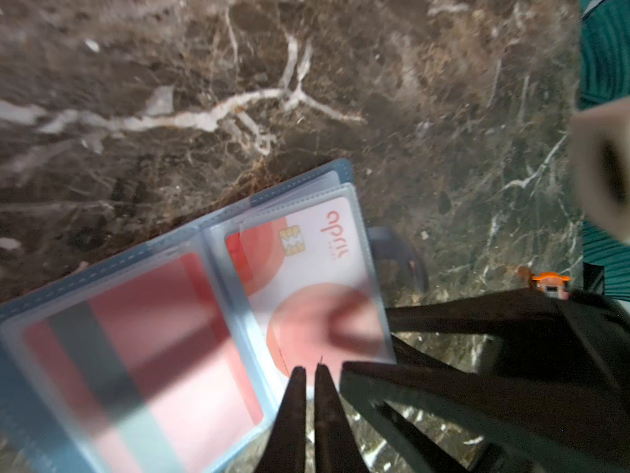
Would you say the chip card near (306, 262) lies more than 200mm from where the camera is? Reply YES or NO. NO.
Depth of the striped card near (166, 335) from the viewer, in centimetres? About 10.1cm.
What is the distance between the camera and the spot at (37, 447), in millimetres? About 87mm.
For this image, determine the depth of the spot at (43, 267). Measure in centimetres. About 8.7cm.
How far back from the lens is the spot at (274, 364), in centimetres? About 12.8cm.
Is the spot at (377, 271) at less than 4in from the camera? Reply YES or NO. NO.
